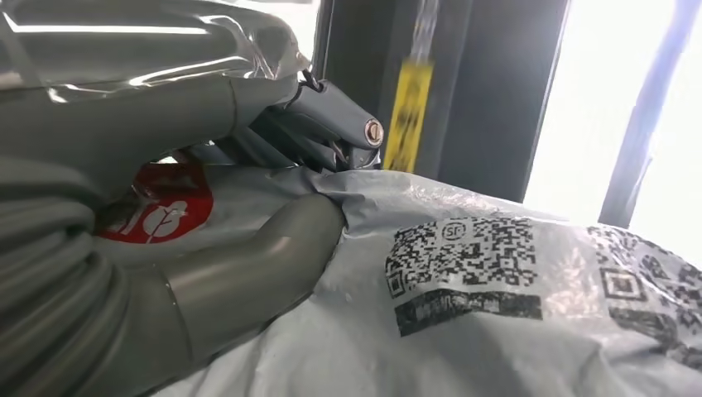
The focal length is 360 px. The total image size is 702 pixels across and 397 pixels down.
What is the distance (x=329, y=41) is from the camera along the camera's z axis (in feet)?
0.900
